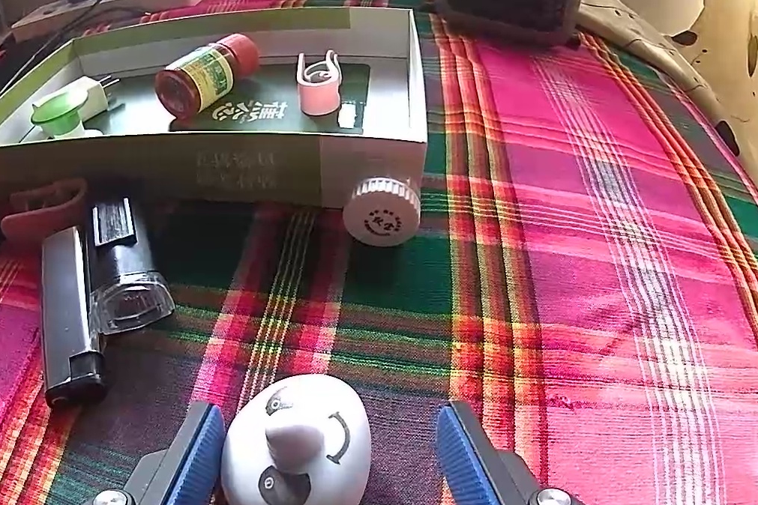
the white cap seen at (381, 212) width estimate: 1 inch
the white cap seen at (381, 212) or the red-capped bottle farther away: the red-capped bottle
